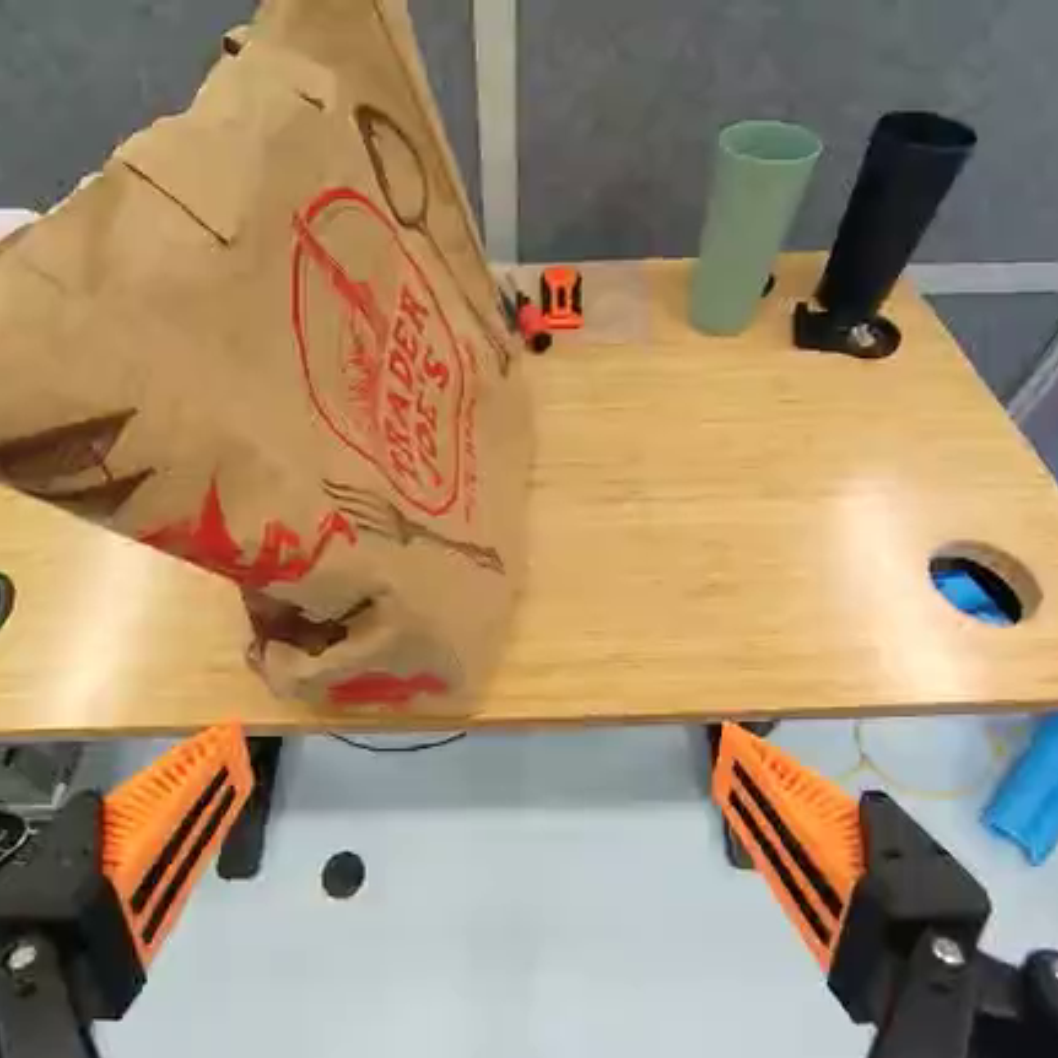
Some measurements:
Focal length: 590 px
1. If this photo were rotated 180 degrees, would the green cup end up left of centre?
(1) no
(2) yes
(2) yes
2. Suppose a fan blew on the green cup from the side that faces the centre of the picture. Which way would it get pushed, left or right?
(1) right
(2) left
(1) right
